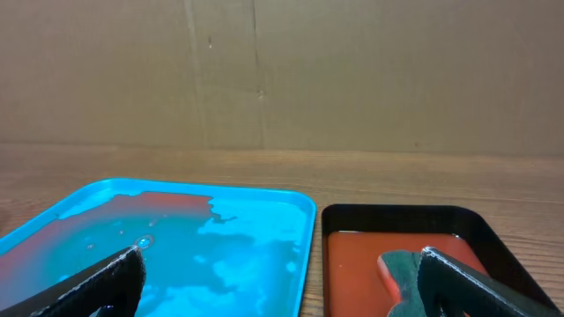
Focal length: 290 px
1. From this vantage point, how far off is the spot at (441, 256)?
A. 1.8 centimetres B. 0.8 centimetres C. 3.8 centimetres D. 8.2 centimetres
D
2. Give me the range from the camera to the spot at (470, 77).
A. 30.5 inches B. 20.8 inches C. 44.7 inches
B
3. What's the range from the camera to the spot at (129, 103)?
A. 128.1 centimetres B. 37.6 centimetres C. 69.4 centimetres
C
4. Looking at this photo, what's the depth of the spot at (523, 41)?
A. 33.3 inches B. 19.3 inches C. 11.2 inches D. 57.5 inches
B
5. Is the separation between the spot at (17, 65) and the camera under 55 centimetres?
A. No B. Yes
A
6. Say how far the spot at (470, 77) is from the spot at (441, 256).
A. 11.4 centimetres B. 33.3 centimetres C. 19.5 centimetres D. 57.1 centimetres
D
